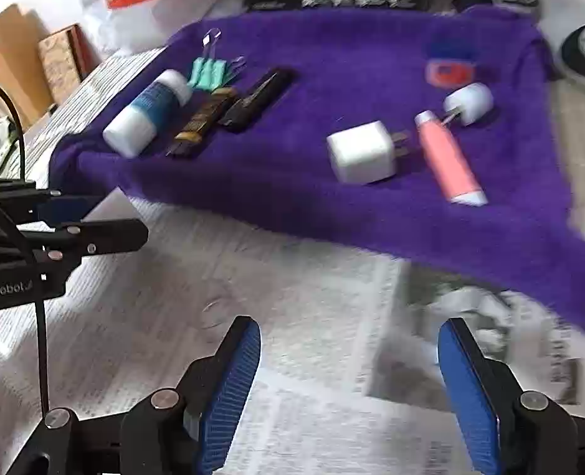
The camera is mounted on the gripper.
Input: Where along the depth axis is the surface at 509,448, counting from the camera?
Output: 2.4 in
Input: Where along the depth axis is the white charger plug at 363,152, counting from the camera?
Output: 7.7 in
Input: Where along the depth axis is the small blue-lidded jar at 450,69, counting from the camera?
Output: 9.3 in
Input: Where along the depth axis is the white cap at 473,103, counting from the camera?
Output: 8.3 in
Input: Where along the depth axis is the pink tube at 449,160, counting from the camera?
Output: 7.7 in
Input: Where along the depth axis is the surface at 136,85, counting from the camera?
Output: 12.2 in
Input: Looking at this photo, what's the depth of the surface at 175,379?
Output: 7.0 in
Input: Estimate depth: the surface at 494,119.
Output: 8.7 in
